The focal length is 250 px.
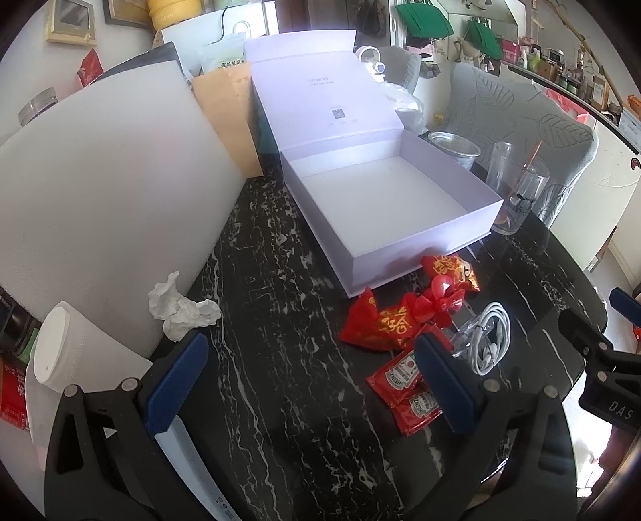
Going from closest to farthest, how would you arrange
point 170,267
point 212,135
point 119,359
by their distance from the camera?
1. point 119,359
2. point 170,267
3. point 212,135

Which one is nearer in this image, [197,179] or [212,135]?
[197,179]

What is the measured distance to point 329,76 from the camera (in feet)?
1.18

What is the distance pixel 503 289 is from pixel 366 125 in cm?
31.8

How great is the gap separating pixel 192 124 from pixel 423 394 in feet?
1.32

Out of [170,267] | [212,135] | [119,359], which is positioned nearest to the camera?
[119,359]

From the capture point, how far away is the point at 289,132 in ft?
1.11

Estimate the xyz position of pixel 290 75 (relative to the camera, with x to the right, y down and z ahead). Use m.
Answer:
(-0.039, -0.328, 0.352)

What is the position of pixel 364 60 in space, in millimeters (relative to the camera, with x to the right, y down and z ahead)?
(137, -516, 481)

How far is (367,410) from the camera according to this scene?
6.68 inches

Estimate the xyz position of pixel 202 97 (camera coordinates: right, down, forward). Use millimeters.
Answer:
(-162, -236, 282)

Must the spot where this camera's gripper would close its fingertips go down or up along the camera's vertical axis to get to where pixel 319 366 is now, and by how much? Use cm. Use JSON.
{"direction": "down", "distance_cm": 5.9}

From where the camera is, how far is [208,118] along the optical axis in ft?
1.01

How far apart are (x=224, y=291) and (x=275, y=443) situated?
0.17 metres

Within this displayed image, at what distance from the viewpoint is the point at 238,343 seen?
0.22 metres

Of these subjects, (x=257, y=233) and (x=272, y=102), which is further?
(x=272, y=102)

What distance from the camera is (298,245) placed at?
0.29 meters

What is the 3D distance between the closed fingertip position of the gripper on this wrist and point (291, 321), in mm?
105

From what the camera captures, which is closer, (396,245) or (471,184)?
(396,245)

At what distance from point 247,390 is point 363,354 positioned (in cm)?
10.7

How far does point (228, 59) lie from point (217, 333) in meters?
0.74

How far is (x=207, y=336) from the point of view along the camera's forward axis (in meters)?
0.22

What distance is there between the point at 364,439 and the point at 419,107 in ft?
1.69

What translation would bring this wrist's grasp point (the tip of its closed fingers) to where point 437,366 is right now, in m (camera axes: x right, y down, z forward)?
(0.050, 0.008, -0.049)

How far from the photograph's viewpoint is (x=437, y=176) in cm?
33.9

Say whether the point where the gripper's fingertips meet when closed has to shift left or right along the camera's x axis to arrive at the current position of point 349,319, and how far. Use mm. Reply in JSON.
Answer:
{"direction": "right", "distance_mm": 32}

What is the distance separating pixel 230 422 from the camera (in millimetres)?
169
